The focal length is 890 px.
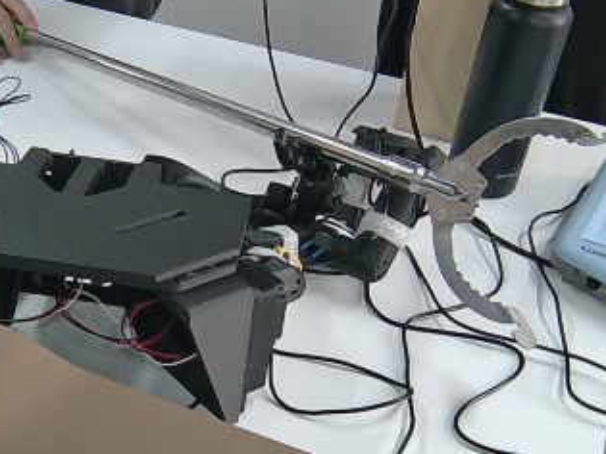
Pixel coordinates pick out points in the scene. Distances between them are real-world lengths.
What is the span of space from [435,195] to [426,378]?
0.14m

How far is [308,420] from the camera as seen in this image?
0.63m

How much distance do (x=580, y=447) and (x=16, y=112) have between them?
2.110ft

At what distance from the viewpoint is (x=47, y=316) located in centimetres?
60.8

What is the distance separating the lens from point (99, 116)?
0.95 metres

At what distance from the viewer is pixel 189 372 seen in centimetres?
60.5

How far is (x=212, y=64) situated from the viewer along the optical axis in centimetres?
108.3

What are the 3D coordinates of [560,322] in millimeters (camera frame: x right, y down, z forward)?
(210, 79, 757)

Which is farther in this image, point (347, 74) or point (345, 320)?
point (347, 74)

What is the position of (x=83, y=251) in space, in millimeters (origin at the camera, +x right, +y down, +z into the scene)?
(-135, 14, 540)

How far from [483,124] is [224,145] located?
255 mm

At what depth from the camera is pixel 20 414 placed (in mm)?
460

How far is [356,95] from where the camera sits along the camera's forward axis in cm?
105.8

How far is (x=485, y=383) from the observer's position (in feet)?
2.25

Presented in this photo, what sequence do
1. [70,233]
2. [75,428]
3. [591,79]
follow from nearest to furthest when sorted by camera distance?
[75,428] → [70,233] → [591,79]

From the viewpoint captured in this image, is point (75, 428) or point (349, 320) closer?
point (75, 428)

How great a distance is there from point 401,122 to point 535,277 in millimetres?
256

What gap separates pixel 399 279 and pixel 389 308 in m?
0.04

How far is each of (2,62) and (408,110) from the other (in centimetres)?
46.8

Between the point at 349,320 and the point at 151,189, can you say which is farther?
the point at 349,320

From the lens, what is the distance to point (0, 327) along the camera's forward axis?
0.50 meters

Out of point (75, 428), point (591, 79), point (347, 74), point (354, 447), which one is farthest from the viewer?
point (591, 79)

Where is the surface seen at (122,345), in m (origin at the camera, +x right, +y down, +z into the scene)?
(-0.134, 0.088, 0.648)
